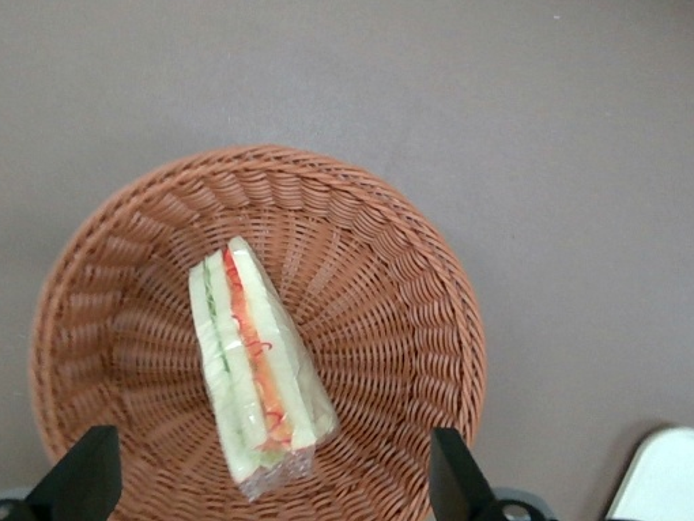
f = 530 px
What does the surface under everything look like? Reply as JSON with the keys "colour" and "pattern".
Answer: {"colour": "grey", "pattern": "plain"}
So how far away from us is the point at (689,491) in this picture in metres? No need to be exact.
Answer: Around 0.43 metres.
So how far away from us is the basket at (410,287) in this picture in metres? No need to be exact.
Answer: Around 0.37 metres.
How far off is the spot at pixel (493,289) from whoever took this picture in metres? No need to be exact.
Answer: Around 0.40 metres.
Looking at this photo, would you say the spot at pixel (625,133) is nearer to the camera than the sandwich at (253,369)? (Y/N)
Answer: N.
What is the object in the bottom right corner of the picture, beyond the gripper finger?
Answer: a white object with a rounded corner
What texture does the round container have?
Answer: woven, like wicker
